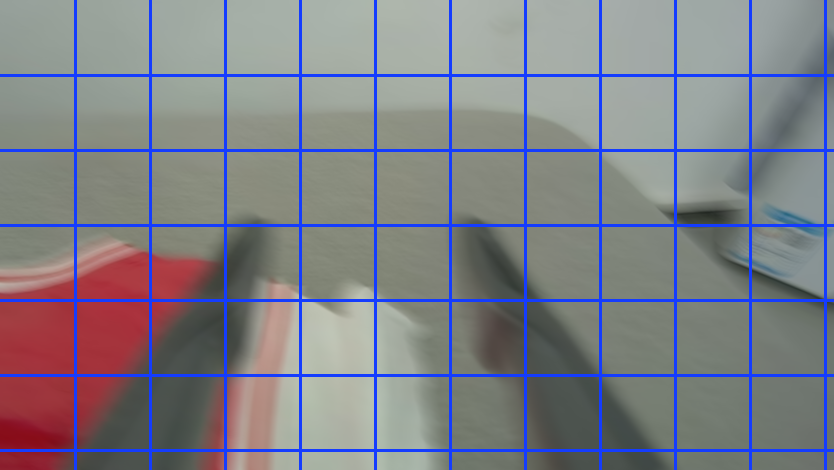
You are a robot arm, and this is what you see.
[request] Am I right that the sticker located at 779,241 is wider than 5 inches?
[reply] nope
